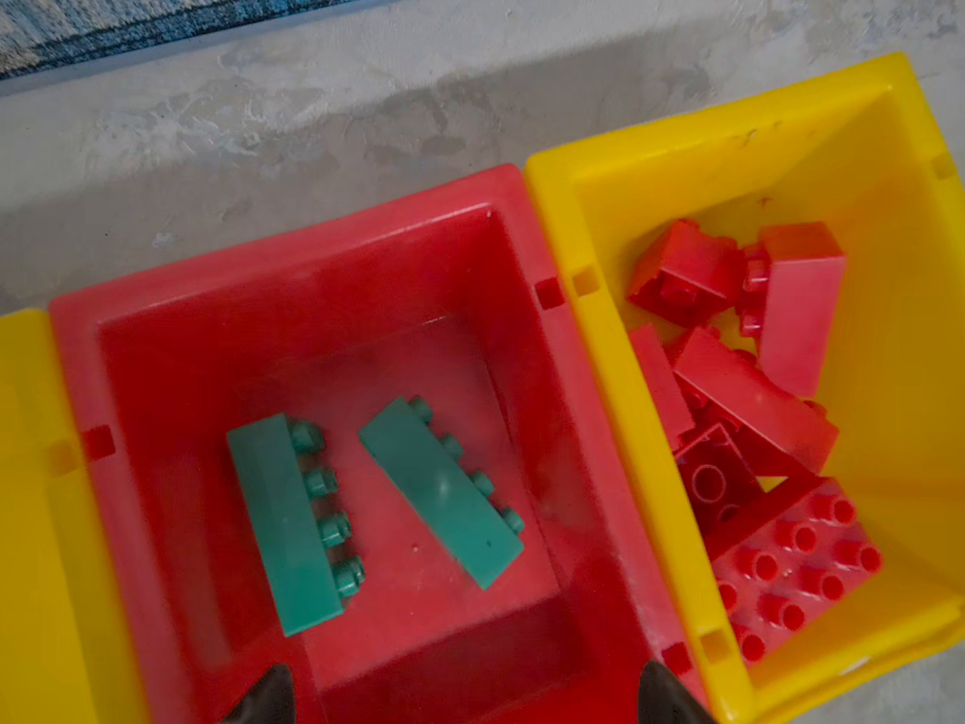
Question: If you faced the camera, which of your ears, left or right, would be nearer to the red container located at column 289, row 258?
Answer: Right.

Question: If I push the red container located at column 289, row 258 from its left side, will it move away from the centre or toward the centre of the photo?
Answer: Toward the centre.

